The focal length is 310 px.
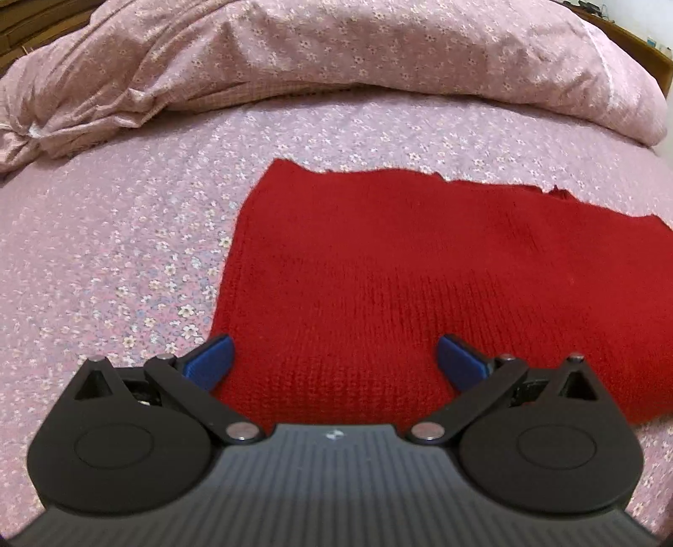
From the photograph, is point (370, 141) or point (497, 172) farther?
point (370, 141)

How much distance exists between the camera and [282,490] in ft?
0.140

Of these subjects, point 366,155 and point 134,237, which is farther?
point 366,155

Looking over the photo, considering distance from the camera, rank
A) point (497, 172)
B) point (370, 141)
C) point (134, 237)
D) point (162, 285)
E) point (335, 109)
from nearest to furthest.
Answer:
point (162, 285)
point (134, 237)
point (497, 172)
point (370, 141)
point (335, 109)

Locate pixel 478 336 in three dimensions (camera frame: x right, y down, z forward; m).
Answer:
(0.071, 0.038, 0.143)

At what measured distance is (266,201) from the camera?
21.8 centimetres

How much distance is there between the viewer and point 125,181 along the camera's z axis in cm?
31.9

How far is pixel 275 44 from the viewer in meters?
0.332

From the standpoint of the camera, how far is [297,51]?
33.8 centimetres

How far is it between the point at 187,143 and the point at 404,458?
1.369 feet

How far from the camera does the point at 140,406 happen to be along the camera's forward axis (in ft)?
0.195

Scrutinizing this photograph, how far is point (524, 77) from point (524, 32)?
0.082 m

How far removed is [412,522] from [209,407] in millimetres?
54

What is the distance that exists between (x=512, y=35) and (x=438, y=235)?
38.4 cm

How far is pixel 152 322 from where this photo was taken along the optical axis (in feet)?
0.654

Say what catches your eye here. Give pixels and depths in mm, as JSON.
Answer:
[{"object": "flowered pink bed sheet", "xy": [104, 252], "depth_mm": 247}, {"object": "folded red knitted garment", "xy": [420, 261], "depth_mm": 177}, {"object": "rumpled pink duvet", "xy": [336, 54], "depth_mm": 343}]

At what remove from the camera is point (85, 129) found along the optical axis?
35.8 cm

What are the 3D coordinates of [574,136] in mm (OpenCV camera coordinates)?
(375, -198, 357)
